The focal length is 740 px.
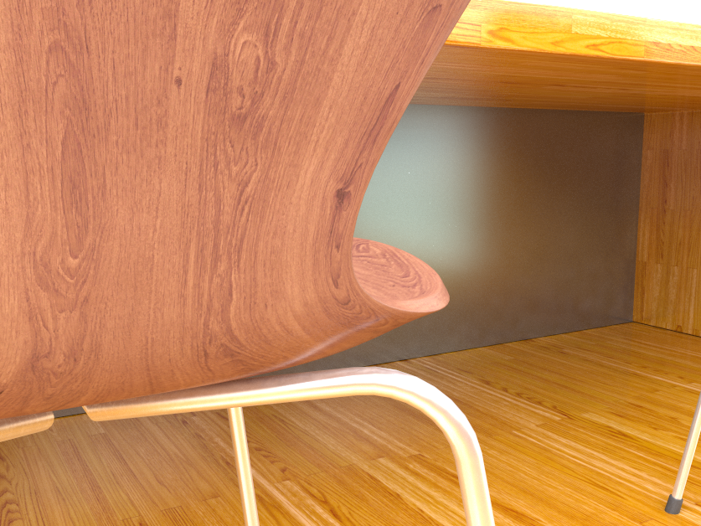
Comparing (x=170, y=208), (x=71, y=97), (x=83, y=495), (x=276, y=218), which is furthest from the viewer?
(x=83, y=495)

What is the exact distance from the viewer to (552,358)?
1.67 meters

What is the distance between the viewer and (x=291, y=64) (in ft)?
0.81

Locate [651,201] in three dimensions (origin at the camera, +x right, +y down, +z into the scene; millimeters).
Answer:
(785, -161, 1962)

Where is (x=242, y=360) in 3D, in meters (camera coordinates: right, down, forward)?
(-0.04, 0.04, 0.28)

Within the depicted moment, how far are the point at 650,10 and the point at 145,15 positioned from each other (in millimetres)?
11146

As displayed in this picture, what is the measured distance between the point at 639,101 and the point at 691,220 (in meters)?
0.47

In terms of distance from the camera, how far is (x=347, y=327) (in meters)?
0.30

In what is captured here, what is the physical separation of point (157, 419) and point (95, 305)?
43.6 inches

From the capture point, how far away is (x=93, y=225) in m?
0.23

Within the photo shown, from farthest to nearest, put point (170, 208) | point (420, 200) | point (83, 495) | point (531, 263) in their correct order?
point (531, 263) > point (420, 200) > point (83, 495) > point (170, 208)

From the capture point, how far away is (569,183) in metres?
1.85

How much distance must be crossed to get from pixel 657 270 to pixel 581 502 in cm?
114

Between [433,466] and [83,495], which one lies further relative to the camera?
[433,466]

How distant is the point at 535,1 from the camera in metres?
9.01

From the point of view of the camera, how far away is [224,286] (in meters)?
0.26

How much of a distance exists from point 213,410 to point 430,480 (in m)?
0.45

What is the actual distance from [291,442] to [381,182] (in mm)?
617

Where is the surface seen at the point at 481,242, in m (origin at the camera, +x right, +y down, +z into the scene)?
(0.30, -0.05, 1.73)

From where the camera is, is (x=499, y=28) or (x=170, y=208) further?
(x=499, y=28)

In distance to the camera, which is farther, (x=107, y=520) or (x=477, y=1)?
(x=107, y=520)

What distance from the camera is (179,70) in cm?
22

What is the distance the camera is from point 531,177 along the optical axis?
178 centimetres
